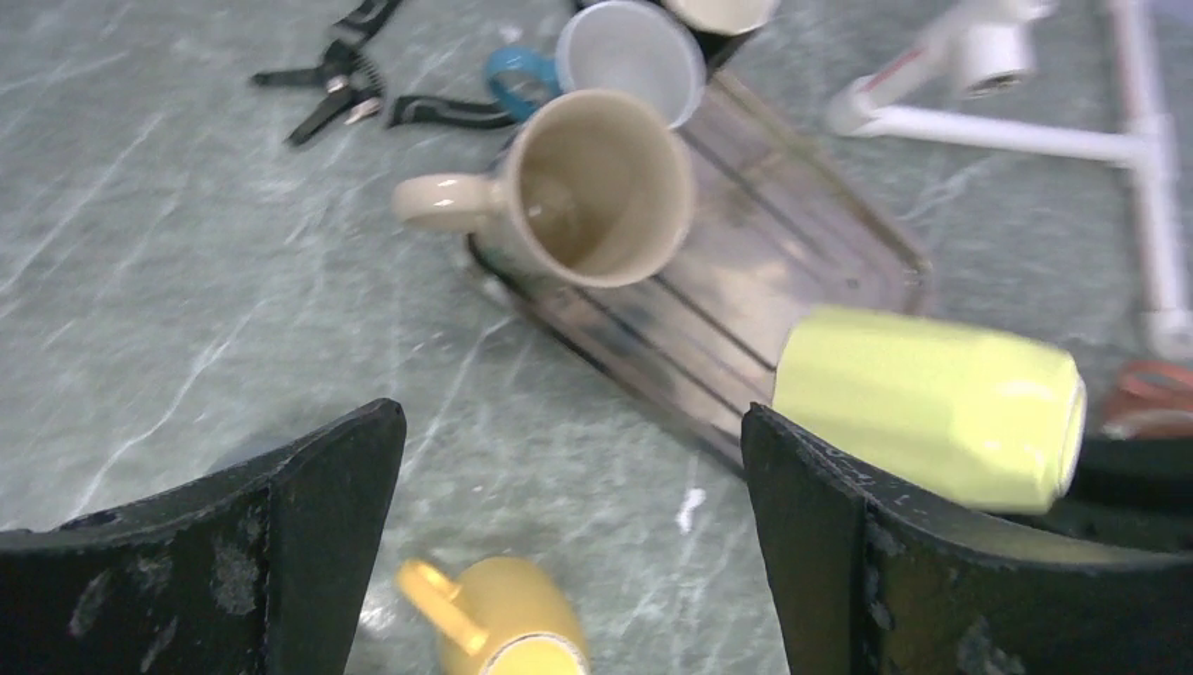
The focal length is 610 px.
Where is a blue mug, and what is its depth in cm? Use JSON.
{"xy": [628, 49], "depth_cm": 34.8}
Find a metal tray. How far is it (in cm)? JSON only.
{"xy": [792, 246], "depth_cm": 48.0}
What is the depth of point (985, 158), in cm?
55.5
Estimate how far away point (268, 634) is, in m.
0.088
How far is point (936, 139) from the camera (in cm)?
52.5
